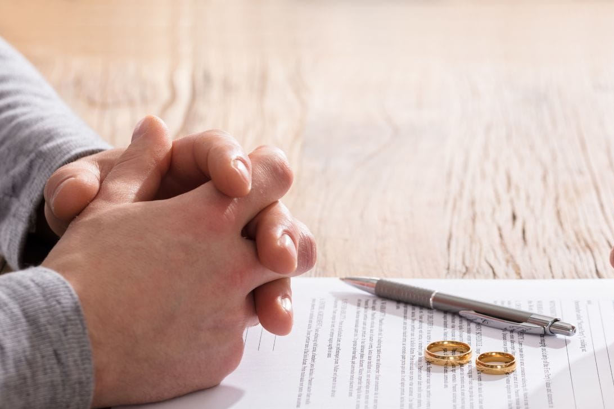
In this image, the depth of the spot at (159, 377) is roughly 601 mm.
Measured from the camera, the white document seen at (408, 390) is 612 mm away.
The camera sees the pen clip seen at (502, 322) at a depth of 657 mm.
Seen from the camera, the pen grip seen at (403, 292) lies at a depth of 682 mm.
